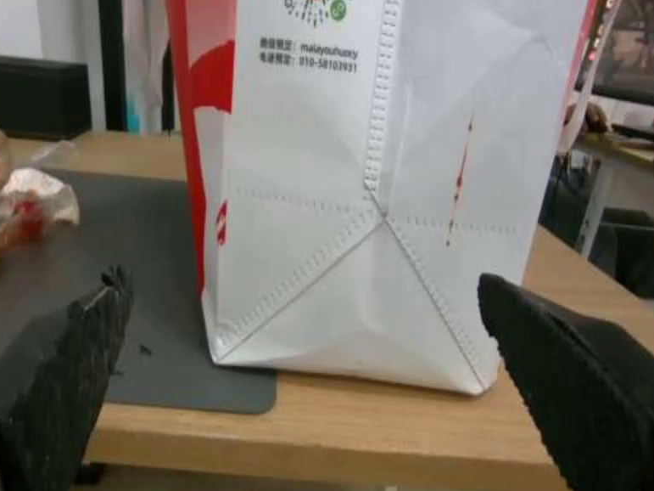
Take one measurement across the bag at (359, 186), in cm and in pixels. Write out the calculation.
Real size ~ 23.1 cm
Edges: (190, 186), (545, 186)
Size in pixels = 545 - 190 = 355 px
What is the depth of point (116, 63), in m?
0.945
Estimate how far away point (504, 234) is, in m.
0.255
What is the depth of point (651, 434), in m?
0.070
